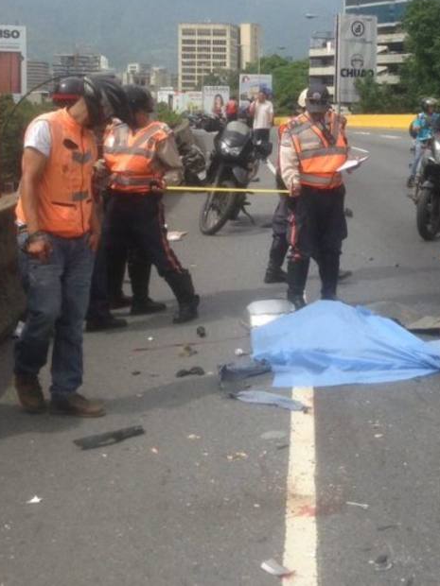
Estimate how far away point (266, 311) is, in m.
9.09
